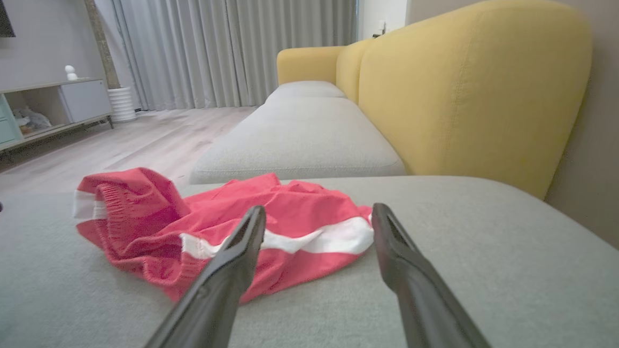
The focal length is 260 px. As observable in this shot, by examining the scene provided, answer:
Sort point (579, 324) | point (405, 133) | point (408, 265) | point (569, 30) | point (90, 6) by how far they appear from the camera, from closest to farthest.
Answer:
point (408, 265) < point (579, 324) < point (569, 30) < point (405, 133) < point (90, 6)

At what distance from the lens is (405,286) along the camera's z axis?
0.071 m

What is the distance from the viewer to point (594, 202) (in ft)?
1.694

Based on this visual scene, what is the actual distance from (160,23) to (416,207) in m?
4.115

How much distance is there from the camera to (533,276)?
0.237 m

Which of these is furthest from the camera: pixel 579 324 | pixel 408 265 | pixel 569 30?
pixel 569 30

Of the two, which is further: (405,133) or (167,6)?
(167,6)

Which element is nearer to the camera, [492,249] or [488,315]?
[488,315]

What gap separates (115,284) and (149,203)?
0.081m

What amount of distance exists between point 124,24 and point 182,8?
0.780m

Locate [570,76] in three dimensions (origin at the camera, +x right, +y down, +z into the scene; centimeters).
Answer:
(52.5, -19.8, 51.1)

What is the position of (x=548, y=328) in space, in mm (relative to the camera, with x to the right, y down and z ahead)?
(188, 121, 187)

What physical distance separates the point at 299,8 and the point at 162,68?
1.941 metres

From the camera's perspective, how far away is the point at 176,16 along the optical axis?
3359 mm

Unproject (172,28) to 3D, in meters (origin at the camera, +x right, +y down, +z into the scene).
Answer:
(-1.717, -1.828, 3.407)

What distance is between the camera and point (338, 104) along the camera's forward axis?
1.287m

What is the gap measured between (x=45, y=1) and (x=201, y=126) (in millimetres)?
1777

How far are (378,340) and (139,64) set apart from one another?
436.1cm

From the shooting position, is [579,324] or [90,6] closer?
[579,324]

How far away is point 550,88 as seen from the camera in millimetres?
519

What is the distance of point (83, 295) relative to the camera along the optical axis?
228 millimetres

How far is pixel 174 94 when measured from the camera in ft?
12.112

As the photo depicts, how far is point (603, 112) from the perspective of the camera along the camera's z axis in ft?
1.658
